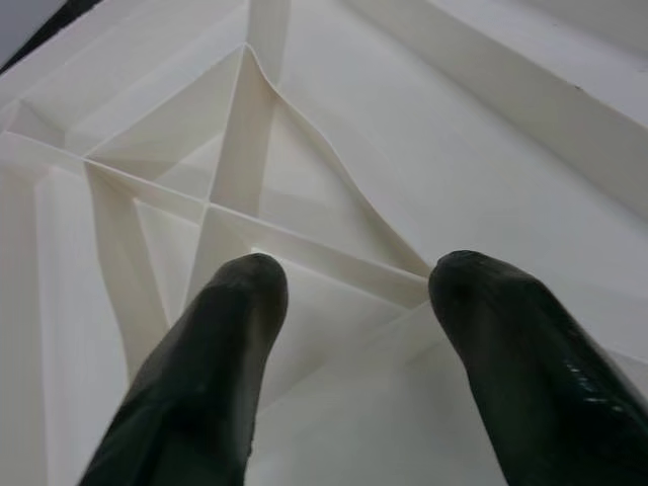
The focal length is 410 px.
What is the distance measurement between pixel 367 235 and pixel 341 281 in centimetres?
2.1

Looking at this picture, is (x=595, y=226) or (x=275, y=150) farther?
(x=275, y=150)

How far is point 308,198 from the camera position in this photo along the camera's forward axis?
169 millimetres

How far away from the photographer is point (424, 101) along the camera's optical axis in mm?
168

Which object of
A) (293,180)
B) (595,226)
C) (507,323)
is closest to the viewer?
(507,323)

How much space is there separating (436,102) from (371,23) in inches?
2.40

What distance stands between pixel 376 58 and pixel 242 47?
0.064 meters

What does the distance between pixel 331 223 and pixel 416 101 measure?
2.47 inches

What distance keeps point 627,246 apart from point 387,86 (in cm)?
10.9

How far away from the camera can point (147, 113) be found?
0.197 meters

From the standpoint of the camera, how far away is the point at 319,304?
139 mm

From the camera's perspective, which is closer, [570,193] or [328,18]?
[570,193]

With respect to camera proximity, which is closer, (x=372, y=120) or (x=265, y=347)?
(x=265, y=347)

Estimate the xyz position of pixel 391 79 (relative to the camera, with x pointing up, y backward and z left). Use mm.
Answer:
(72, -178, -28)

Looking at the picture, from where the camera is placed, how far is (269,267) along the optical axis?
0.091 meters

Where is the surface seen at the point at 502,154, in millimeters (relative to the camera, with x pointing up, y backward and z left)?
(32, -146, -63)

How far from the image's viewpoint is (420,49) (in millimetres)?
177

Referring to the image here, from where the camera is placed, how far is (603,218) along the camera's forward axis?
0.417ft

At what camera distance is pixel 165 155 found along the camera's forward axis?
20.1 cm

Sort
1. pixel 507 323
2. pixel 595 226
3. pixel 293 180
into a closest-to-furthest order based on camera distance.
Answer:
pixel 507 323
pixel 595 226
pixel 293 180

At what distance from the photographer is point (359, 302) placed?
0.136m

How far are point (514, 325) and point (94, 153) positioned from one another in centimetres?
19.9

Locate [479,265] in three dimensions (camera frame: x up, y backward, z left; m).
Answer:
(-0.005, -0.086, -0.032)
